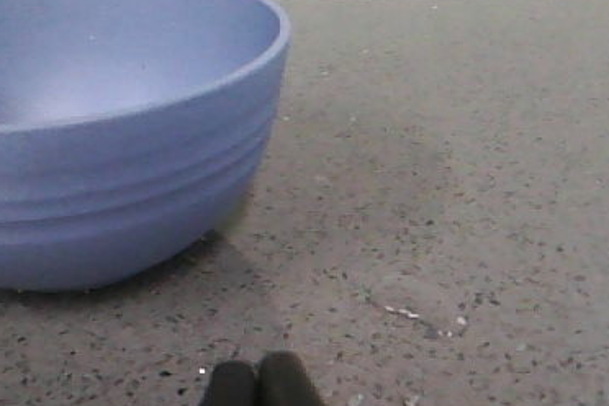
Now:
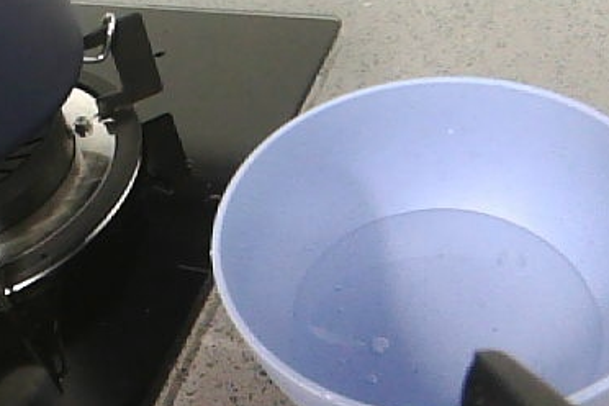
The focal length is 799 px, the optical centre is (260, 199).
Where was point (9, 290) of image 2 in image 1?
out of view
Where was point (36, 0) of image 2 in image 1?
out of view
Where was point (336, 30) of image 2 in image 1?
hidden
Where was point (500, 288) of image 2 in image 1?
hidden
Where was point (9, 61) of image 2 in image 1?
out of view
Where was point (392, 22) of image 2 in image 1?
hidden
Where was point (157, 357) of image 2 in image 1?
out of view
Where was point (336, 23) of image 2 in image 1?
hidden
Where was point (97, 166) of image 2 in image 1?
out of view
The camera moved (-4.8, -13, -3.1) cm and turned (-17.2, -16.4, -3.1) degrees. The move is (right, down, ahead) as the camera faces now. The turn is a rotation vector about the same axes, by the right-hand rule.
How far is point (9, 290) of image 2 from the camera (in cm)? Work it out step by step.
Same point in image 1: out of view, so can't triangulate
Depth by eye ≈ 35.3 cm
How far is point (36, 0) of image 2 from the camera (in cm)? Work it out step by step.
Same point in image 1: out of view, so can't triangulate
Depth by eye ≈ 31.7 cm
